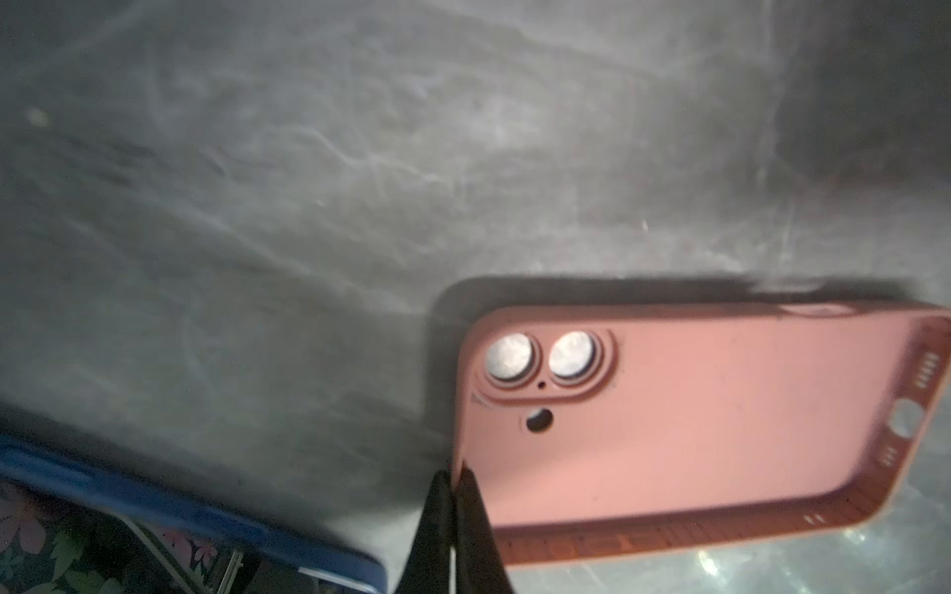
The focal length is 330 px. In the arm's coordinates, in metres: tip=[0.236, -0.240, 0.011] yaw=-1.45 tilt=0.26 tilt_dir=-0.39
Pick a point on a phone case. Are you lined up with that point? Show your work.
Phone case: pixel (738, 421)
Going straight down, the gripper lands at: (453, 481)
Gap right in the picture ~ 0.088 m
Gap up in the picture ~ 0.013 m
Picture right, in the arm's axes = (cos(yaw), sin(yaw)) = (cos(-1.45), sin(-1.45)) = (0.121, -0.993)
Picture up, in the arm's axes = (-sin(yaw), cos(yaw)) = (0.993, 0.121)
Move = gap right * picture right + gap up * picture up = 0.088 * (0.121, -0.993) + 0.013 * (0.993, 0.121) = (0.024, -0.086) m
Target = tip + move = (0.236, -0.240) + (0.024, -0.086) = (0.260, -0.326) m
Length of the move = sqrt(0.024**2 + (-0.086)**2) = 0.089 m
Lined up (within 0.02 m)? 0.089 >= 0.02, so no
